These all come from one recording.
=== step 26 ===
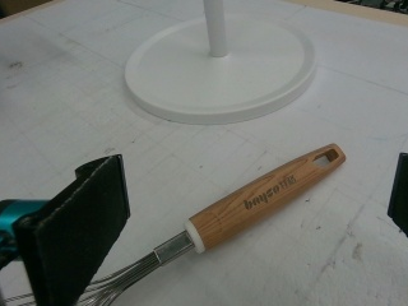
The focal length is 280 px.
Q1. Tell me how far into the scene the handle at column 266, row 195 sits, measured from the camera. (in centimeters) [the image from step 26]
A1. 16.5 cm

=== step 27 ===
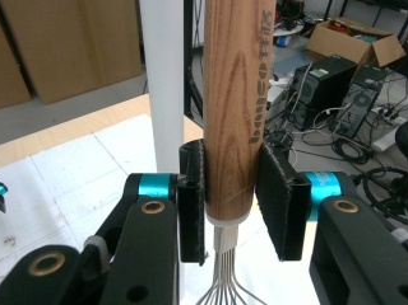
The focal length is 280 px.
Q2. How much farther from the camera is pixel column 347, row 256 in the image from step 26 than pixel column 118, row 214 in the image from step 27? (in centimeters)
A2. 7.4 cm

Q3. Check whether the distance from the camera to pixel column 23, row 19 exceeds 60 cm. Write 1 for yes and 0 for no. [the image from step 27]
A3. 1

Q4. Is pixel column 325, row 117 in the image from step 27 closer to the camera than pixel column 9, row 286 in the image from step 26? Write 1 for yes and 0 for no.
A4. 0

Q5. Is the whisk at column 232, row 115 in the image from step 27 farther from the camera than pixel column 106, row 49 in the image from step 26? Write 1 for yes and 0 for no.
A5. 0

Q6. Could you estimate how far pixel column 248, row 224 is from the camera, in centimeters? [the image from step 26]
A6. 16.3 cm

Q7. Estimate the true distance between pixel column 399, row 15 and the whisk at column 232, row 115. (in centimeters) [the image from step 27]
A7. 346.1 cm

